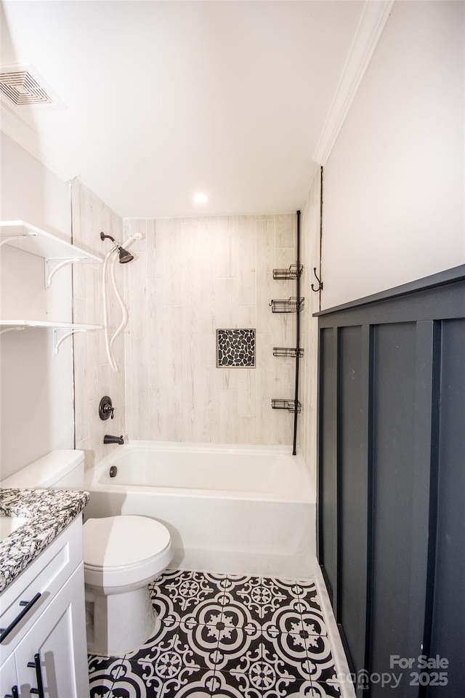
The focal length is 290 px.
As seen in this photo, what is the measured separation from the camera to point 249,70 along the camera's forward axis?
114cm

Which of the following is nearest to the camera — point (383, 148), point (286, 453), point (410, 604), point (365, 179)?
point (410, 604)

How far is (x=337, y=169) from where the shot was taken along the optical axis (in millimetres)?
1436

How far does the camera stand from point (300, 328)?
2.49 meters

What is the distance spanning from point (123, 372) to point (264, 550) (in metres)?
1.83

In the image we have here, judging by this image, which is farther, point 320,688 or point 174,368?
point 174,368

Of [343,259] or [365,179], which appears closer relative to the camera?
[365,179]

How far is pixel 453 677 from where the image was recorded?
1.72 ft

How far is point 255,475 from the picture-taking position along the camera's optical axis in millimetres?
2490

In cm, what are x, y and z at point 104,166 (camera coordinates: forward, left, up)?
(182, 81, 115)

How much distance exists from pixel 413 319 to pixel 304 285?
5.90 ft

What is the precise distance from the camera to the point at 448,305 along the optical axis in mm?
527

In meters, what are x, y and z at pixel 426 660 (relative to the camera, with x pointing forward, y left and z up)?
(0.60, -0.40, -0.65)

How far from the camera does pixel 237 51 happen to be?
1058 millimetres

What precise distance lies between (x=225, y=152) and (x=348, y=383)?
1445mm

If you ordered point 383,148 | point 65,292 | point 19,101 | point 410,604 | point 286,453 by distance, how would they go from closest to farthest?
1. point 410,604
2. point 383,148
3. point 19,101
4. point 65,292
5. point 286,453

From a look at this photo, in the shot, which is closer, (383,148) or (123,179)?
(383,148)

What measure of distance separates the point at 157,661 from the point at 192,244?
8.91 ft

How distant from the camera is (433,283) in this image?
535 millimetres

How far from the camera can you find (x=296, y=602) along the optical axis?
1.66 metres

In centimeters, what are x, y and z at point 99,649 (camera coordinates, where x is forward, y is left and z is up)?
(140, 64, -145)

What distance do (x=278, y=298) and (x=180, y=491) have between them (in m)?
1.70

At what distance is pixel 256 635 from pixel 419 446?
1.53 meters
